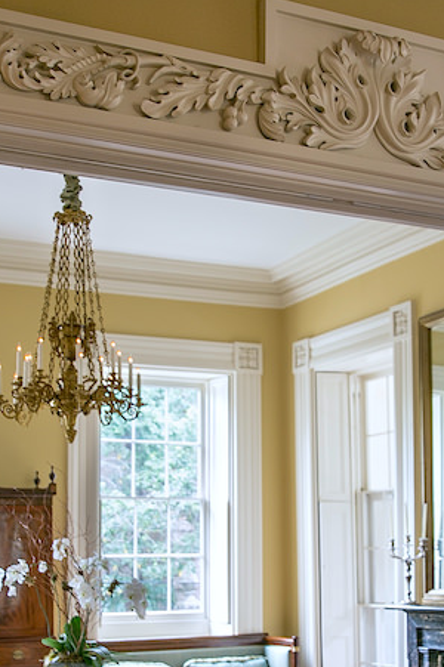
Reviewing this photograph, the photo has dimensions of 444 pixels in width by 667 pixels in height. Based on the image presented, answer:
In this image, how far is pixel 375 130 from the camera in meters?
3.14

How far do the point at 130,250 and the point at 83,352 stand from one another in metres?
2.70

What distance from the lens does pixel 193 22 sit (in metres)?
2.97

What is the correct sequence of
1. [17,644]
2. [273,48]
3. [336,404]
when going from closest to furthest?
[273,48], [17,644], [336,404]

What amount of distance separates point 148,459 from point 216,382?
92cm

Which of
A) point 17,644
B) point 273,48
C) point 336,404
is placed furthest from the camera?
point 336,404

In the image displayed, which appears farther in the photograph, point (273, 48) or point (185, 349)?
point (185, 349)

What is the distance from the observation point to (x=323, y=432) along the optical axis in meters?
8.64

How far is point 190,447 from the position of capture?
9.01 meters

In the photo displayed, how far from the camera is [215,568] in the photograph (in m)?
8.83

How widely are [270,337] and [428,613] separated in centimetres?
324

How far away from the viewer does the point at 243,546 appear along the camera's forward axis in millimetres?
8694

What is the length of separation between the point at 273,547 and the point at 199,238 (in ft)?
8.88

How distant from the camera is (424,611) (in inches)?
264

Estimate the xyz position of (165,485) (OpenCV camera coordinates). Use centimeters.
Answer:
(-48, 128, 881)

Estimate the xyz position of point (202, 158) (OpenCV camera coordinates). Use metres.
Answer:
(-0.05, -0.46, 2.92)

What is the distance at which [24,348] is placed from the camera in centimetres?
822

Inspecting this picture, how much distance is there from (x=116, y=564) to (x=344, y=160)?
19.5 feet

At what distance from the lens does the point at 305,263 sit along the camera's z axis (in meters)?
8.67

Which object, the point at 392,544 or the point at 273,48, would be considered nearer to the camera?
the point at 273,48

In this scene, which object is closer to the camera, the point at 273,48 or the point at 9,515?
the point at 273,48

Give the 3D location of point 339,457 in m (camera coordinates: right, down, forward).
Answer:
(0.97, 1.02, 8.61)

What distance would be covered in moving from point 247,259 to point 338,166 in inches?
226
